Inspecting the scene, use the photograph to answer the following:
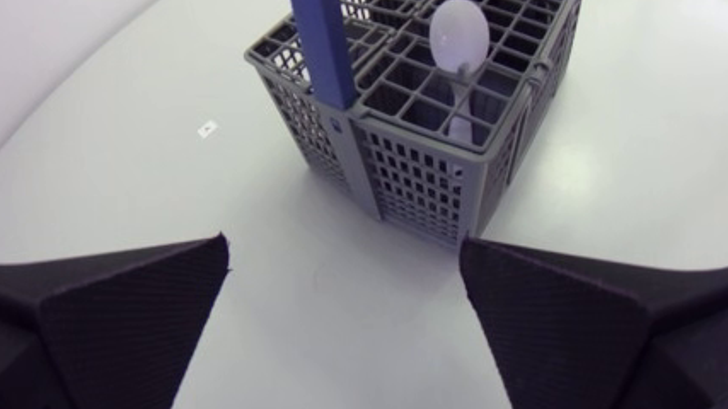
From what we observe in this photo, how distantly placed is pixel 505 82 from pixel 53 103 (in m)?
0.626

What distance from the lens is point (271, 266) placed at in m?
0.268

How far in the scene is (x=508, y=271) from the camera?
0.088 metres

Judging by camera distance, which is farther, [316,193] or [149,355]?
[316,193]

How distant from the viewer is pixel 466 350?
22.0 cm

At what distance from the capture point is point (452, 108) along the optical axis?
159 mm

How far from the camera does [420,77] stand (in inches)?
6.88

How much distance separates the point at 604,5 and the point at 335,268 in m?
0.404

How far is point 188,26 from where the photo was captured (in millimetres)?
453

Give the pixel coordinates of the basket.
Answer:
[410,108]

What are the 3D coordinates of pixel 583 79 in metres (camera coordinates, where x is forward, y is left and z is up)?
(0.297, -0.202, 0.106)

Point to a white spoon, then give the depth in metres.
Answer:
(459, 36), 0.146 metres

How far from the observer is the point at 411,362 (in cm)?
22.2

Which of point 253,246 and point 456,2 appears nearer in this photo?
point 456,2

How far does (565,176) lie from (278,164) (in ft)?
0.739

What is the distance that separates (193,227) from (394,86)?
0.695 feet

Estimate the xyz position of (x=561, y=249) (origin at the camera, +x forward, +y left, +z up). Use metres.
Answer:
(0.236, -0.133, -0.034)

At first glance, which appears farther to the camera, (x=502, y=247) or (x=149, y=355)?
(x=502, y=247)

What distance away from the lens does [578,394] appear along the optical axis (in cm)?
5.6
